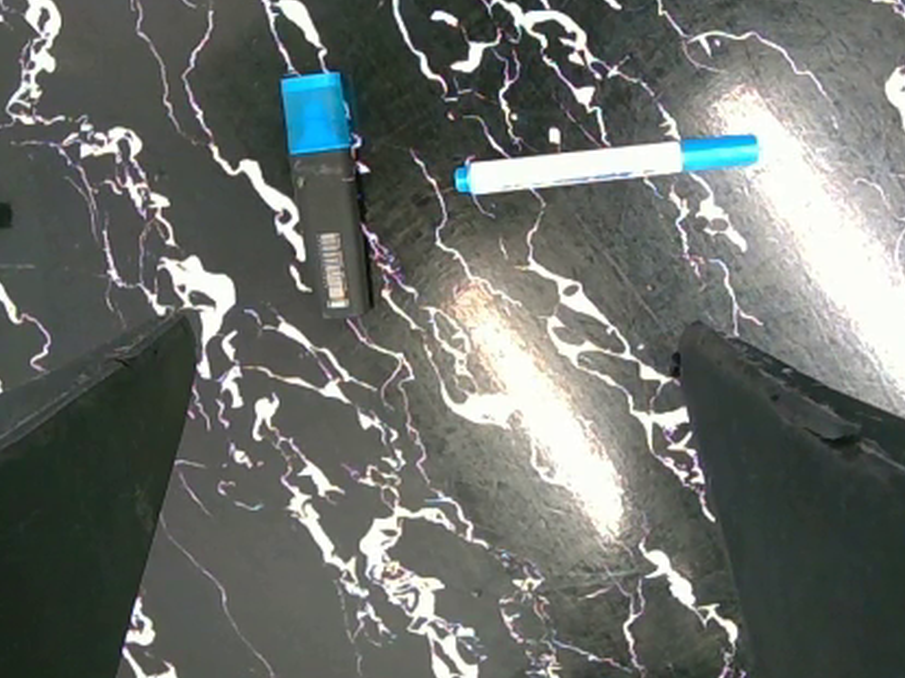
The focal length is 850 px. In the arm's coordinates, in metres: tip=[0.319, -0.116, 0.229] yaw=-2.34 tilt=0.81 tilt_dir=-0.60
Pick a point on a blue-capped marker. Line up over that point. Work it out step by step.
Blue-capped marker: pixel (703, 153)
Spot straight below the gripper: (526, 232)
Offset right in the picture: about 0.072 m
Offset up in the picture: about 0.035 m
Picture right, in the arm's axes = (cos(yaw), sin(yaw)) = (cos(-2.34), sin(-2.34)) = (-0.696, -0.718)
Picture up, in the arm's axes = (-sin(yaw), cos(yaw)) = (0.718, -0.696)
Move = offset right * picture right + offset up * picture up = 0.072 * (-0.696, -0.718) + 0.035 * (0.718, -0.696) = (-0.025, -0.076) m
New position = tip + move = (0.319, -0.116) + (-0.025, -0.076) = (0.294, -0.192) m
Distance to move = sqrt((-0.025)^2 + (-0.076)^2) = 0.080 m
Lined up already (within 0.02 m)? 0.080 >= 0.02, so no
